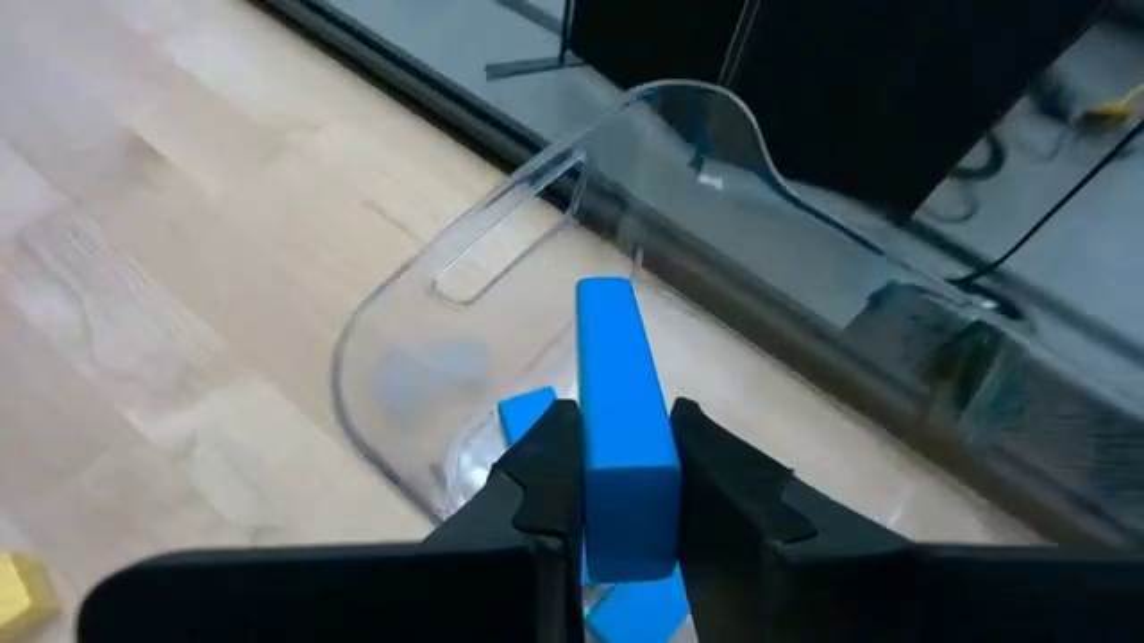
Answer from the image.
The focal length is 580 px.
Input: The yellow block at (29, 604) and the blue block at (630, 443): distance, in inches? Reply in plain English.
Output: I get 8.9 inches.
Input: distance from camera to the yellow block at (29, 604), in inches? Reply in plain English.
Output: 7.5 inches or so.
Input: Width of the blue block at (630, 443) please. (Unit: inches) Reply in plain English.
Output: I'd put it at 0.5 inches.
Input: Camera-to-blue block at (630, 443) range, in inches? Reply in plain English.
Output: 3.5 inches.
